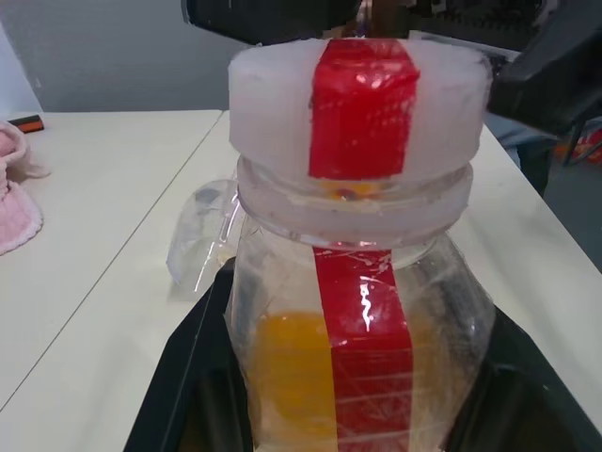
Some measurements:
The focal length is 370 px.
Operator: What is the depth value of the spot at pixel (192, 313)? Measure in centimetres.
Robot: 6.9
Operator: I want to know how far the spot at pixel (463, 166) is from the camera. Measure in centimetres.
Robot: 6.2
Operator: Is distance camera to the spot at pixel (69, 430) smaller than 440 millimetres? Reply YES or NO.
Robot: YES
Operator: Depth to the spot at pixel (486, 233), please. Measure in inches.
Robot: 13.2
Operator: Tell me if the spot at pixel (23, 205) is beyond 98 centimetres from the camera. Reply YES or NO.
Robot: NO
